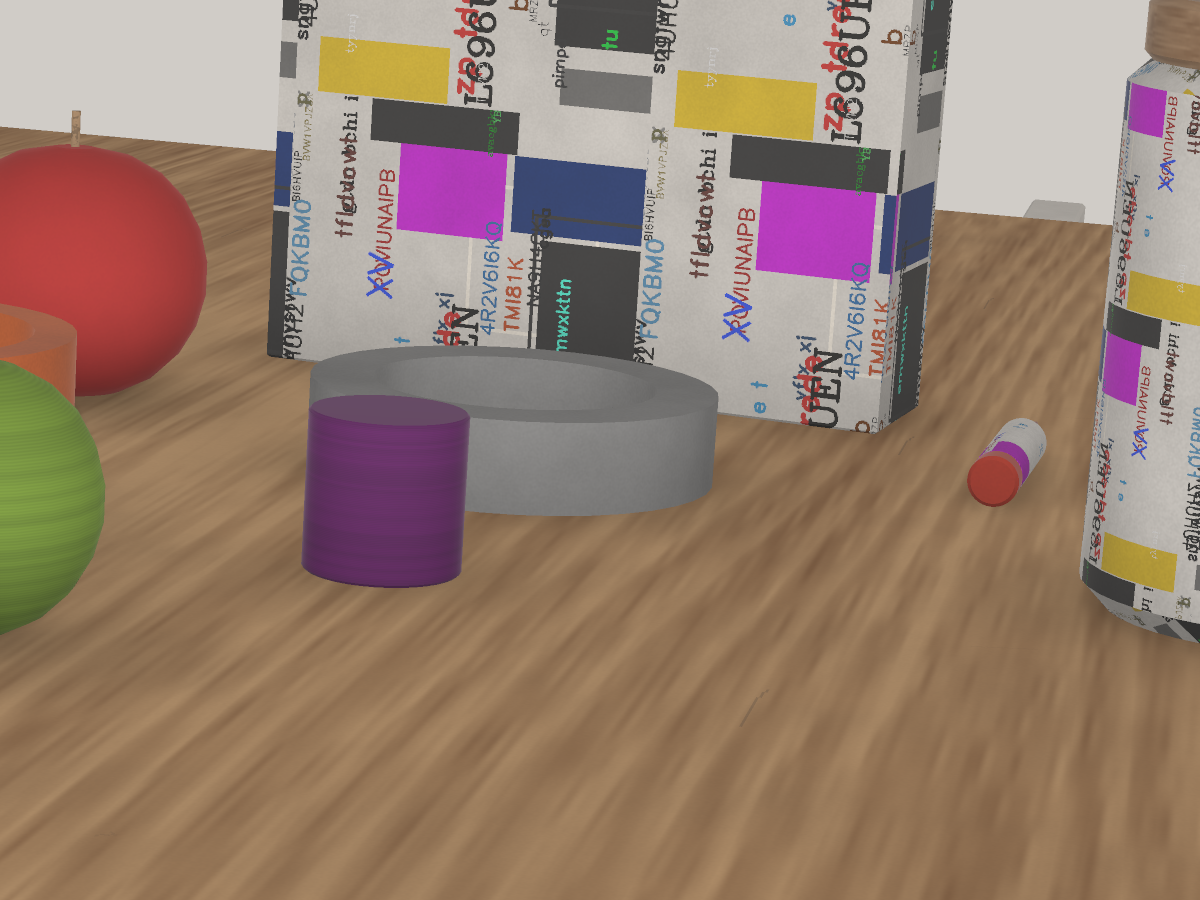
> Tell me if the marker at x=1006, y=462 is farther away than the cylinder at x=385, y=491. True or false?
true
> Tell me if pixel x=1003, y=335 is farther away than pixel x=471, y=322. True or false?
true
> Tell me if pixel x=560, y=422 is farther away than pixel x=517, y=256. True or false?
false
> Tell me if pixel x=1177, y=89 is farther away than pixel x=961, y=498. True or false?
false
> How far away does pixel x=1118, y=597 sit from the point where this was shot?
about 76 cm
